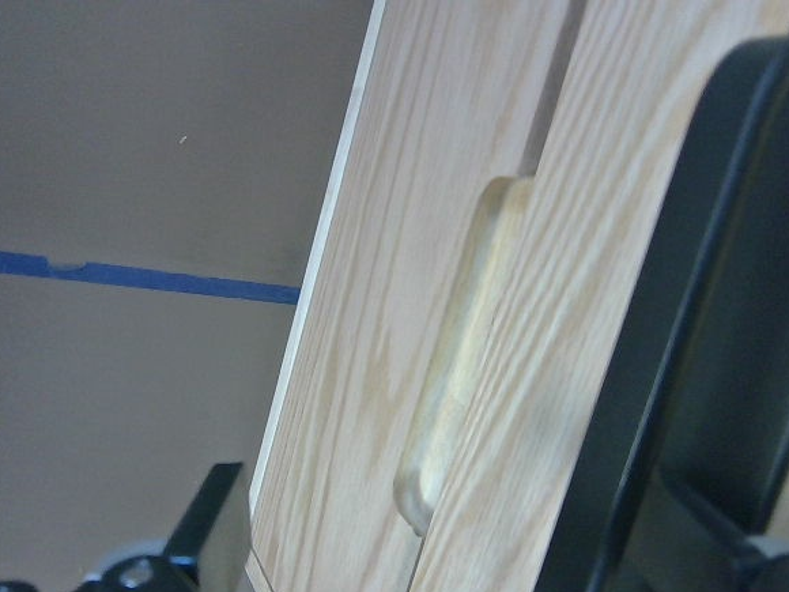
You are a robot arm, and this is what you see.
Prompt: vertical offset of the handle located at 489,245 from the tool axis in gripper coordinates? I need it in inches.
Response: 2.1 inches up.

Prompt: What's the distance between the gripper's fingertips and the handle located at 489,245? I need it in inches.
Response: 3.4 inches.

